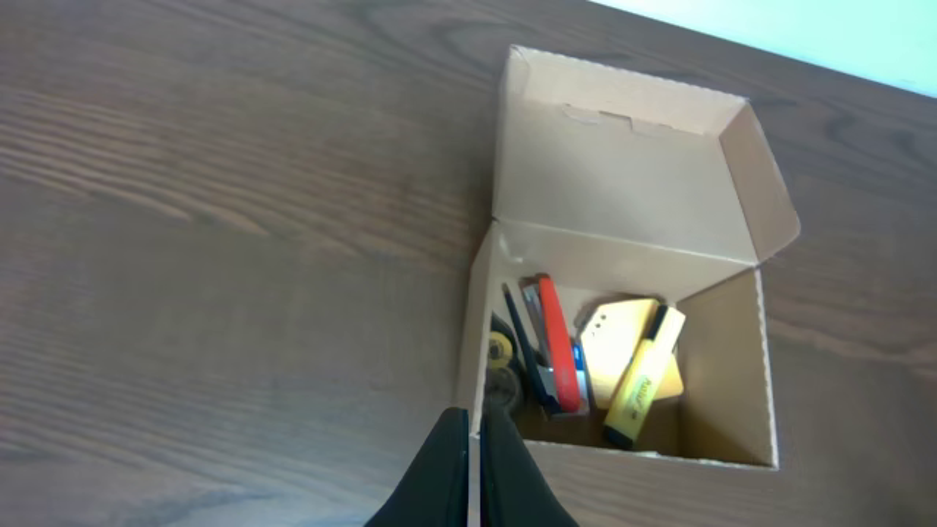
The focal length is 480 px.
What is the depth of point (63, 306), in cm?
33.7
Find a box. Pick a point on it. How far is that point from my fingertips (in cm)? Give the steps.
Where the fingertips would meet: at (468, 432), depth ≈ 9.5 cm
Box: at (646, 210), depth ≈ 33.8 cm
Ahead = object depth − fingertip depth = 33.8 − 9.5 = 24.3 cm
Right of the fingertips ≈ 12.4 cm
Down from the fingertips ≈ -7.2 cm
Straight-line distance = √(ahead² + right² + down²) = √(24.3² + 12.4² + (-7.2)²) = 28.2 cm
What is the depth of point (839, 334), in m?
0.44
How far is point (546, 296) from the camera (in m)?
0.37
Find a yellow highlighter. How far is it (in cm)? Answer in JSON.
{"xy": [636, 393], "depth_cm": 35.5}
